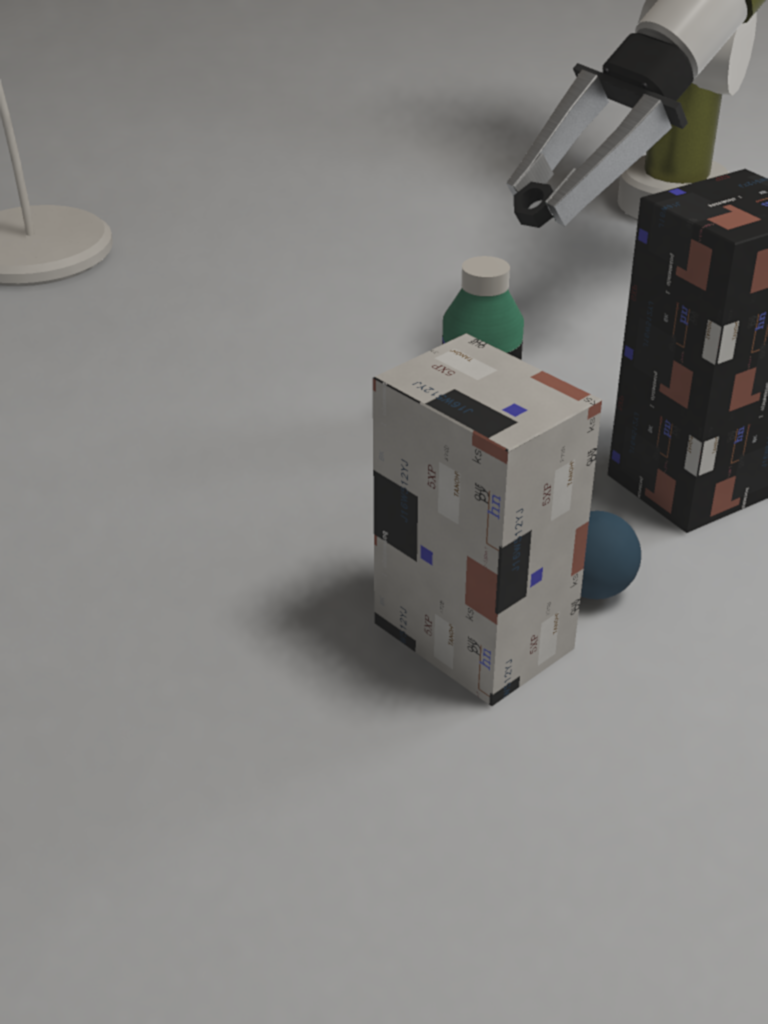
Estimate the camera's range to the ball near (609, 556).
Options: 42.1 centimeters | 71.0 centimeters | 25.0 centimeters
71.0 centimeters
depth of the nut near (529, 197)
Options: 190.7 centimeters | 87.3 centimeters | 40.0 centimeters | 18.3 centimeters
87.3 centimeters
Tell me the distance from the viewpoint to the box near (696, 353).
Options: 43.5 centimeters | 123.1 centimeters | 25.9 centimeters | 73.2 centimeters
73.2 centimeters
From where this photo was taken, how far away is the spot at (566, 196)?
Options: 43.4 centimeters | 165.1 centimeters | 321.9 centimeters | 84.7 centimeters
84.7 centimeters
From where this photo was taken, how far away is the spot at (563, 427)?
Options: 60.2 centimeters | 102.1 centimeters
60.2 centimeters
Which has the larger distance to the camera, the spot at (1, 88) or the spot at (450, 563)?
Options: the spot at (450, 563) | the spot at (1, 88)
the spot at (1, 88)
What's the camera's distance to the spot at (718, 255)?
Options: 69.3 centimeters | 111.6 centimeters
69.3 centimeters
